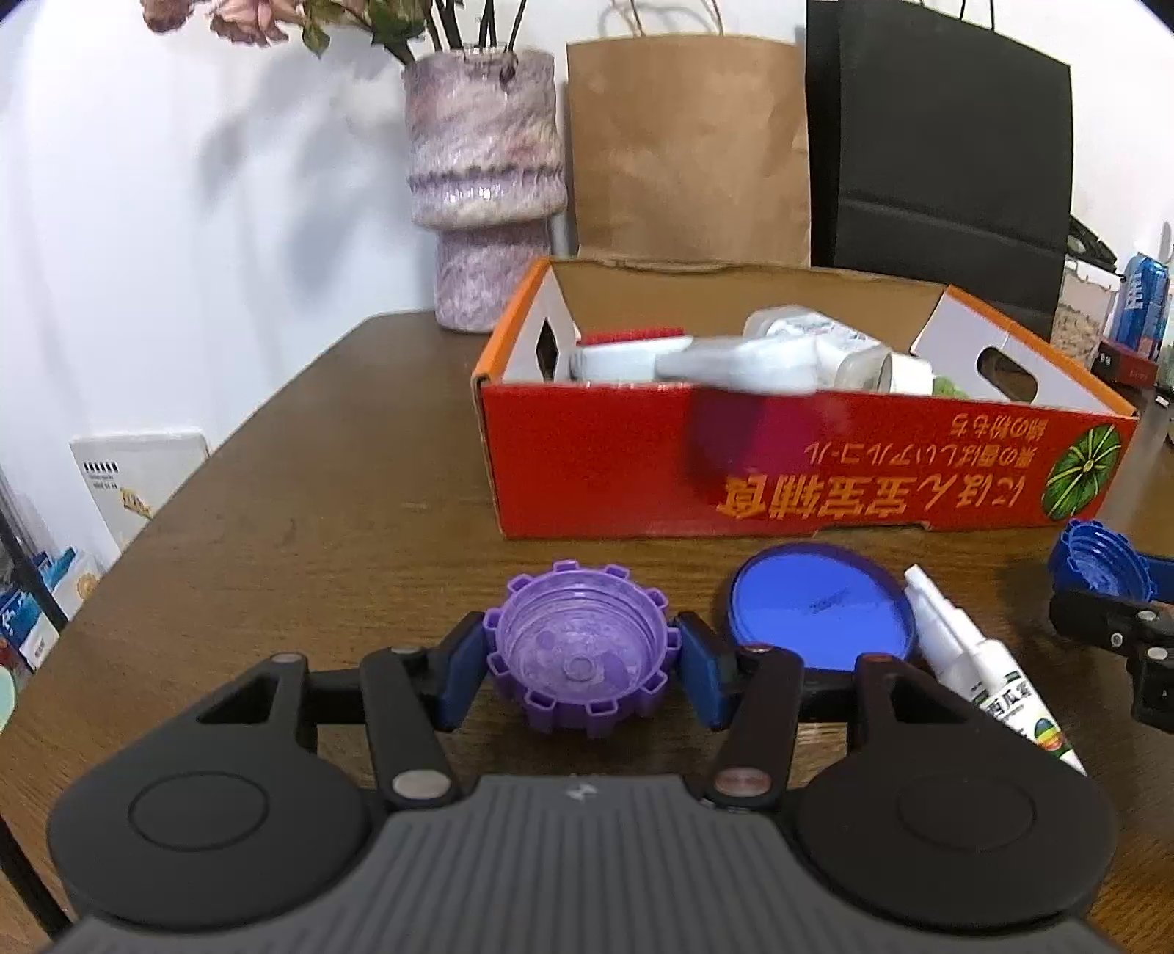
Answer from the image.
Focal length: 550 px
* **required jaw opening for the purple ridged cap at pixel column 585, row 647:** 47 millimetres.
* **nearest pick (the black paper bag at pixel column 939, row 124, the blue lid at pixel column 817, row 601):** The blue lid.
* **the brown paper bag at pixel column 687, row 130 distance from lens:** 369 millimetres.
